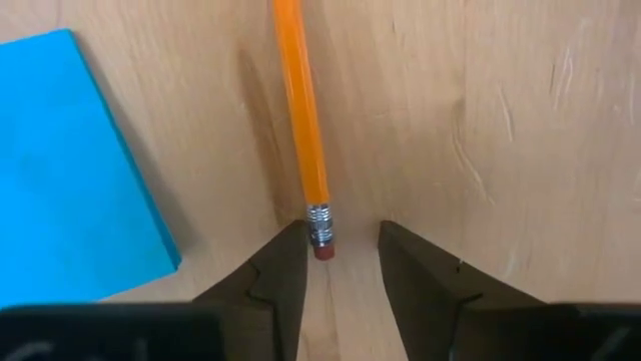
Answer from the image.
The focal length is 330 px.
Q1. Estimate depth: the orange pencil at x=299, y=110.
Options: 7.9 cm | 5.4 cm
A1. 7.9 cm

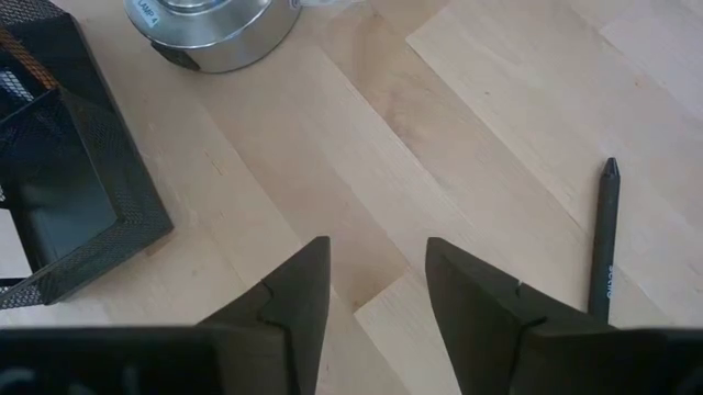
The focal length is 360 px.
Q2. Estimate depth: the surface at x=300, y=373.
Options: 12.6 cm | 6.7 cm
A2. 6.7 cm

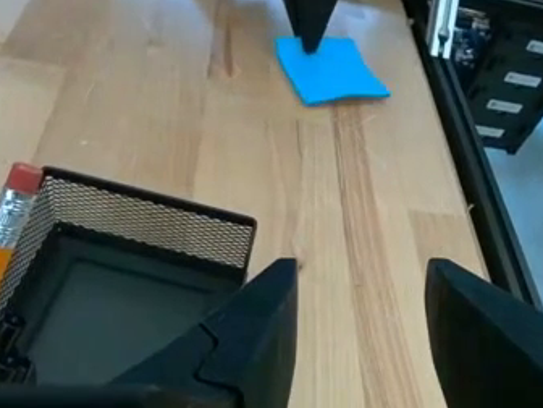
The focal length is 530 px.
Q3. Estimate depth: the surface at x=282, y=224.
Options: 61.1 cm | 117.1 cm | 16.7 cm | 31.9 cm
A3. 31.9 cm

